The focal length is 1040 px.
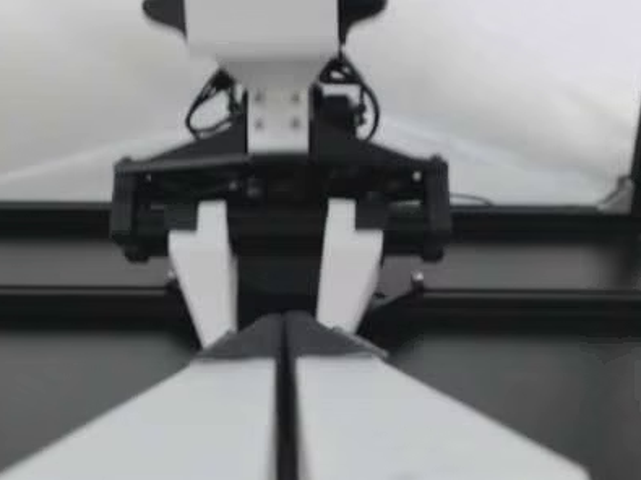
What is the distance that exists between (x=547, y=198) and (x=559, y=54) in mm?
136

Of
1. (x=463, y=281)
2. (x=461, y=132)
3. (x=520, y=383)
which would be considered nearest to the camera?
(x=520, y=383)

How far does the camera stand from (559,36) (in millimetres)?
926

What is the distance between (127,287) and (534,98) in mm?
411

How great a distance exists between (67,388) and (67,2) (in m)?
0.382

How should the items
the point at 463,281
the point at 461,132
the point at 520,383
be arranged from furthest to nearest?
the point at 461,132 > the point at 463,281 > the point at 520,383

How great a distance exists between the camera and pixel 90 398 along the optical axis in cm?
67.8

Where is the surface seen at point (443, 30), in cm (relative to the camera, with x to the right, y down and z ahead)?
(10.8, -18.5, 92.3)

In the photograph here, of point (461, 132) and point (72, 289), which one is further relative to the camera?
point (461, 132)

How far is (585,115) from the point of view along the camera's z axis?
3.126 feet

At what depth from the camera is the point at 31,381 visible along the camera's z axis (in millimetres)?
694

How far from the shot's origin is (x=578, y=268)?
847 mm

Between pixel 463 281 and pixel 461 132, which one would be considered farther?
pixel 461 132

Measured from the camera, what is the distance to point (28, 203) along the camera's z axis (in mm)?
921

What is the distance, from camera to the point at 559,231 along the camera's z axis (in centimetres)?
90.8

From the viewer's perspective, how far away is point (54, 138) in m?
0.959

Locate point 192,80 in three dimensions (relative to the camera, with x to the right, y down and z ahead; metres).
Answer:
(-0.116, -0.145, 0.943)

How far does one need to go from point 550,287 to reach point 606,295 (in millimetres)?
41

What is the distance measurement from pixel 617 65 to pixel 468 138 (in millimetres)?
145

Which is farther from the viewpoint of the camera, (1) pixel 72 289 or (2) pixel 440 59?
(2) pixel 440 59

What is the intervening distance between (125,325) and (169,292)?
0.136 ft

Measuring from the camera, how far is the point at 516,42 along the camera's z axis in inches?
36.54

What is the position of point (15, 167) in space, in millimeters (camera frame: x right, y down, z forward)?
(-285, -68, 968)
